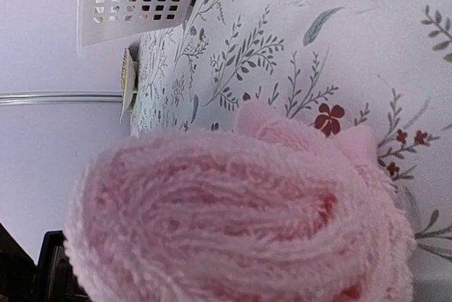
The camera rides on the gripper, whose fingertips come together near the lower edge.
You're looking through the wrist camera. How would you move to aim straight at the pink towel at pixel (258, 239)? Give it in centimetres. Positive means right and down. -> [0.9, -5.0]
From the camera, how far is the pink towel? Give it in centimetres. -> 5.4
